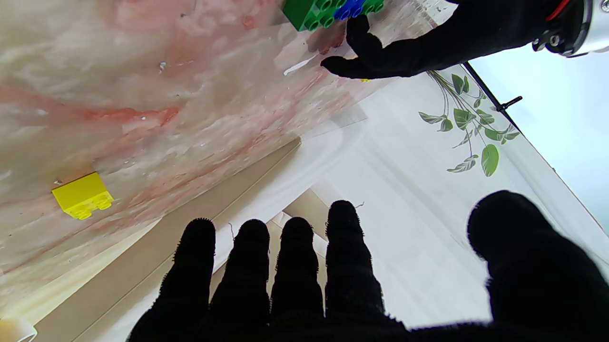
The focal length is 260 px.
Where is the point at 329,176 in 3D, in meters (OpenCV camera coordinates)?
(0.085, 0.017, 0.654)

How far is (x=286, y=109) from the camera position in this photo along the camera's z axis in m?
0.374

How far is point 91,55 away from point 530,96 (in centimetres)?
118.5

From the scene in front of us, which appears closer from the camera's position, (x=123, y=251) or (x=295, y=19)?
(x=295, y=19)

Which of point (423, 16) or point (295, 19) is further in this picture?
point (423, 16)

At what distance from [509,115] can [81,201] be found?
4.128 feet

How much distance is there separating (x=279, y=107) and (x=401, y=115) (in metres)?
0.583

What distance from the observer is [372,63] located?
0.824ft

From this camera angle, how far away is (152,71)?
155 millimetres

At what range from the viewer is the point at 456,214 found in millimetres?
739

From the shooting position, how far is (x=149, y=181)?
30.0 cm

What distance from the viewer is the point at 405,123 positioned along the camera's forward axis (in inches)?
31.60

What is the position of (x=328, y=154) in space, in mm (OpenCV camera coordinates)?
(85, -40, 679)

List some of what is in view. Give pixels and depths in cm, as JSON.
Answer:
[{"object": "yellow brick", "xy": [83, 194], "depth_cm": 20.4}]

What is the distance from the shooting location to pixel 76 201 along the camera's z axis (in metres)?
0.201

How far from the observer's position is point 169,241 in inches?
18.95

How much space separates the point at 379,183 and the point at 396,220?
103mm
